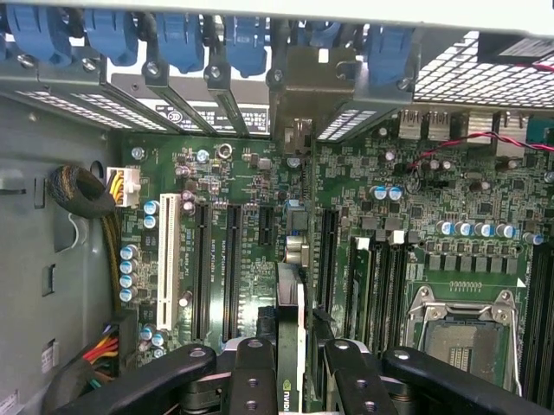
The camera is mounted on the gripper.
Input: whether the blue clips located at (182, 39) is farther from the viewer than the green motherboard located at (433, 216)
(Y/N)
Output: N
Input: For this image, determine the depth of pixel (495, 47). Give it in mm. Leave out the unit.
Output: 87
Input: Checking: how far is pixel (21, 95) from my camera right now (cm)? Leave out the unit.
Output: 12.6
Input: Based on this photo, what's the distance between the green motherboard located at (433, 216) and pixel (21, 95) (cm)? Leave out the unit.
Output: 22.7
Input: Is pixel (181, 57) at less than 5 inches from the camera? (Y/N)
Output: Y
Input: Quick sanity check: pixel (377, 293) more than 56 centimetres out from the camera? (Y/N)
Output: N
